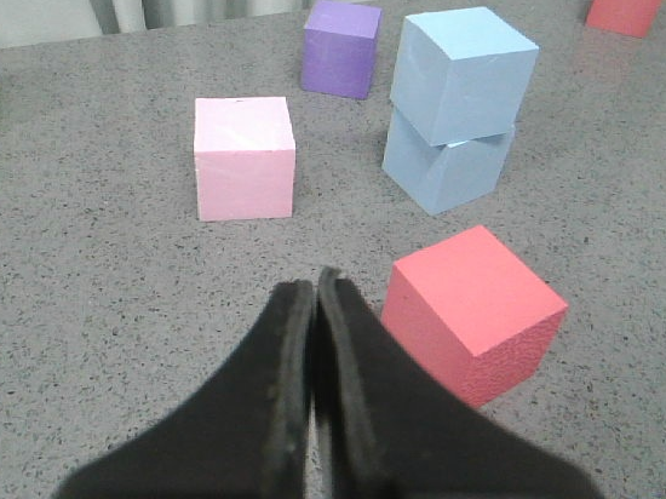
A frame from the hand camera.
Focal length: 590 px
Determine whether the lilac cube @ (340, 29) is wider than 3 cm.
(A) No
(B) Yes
(B) Yes

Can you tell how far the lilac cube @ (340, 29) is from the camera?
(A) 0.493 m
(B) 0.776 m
(A) 0.493 m

